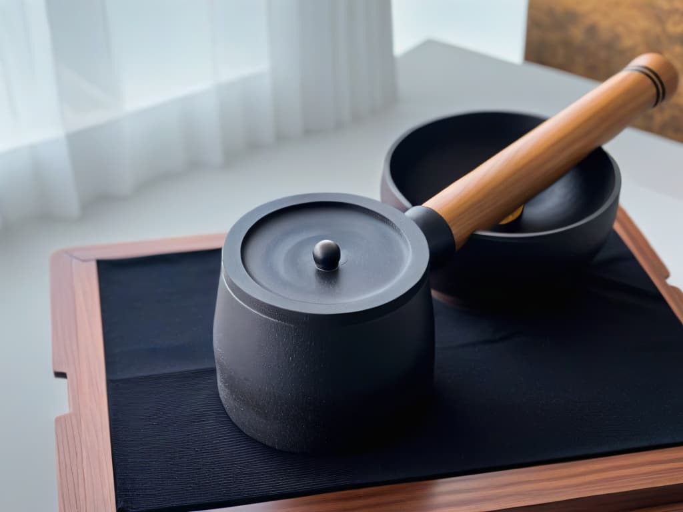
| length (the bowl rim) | 0.11 meters |
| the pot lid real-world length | 0.09 meters |
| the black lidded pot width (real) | 0.09 meters |
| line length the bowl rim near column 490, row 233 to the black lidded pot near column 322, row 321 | 0.11 meters |
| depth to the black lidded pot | 0.55 meters |
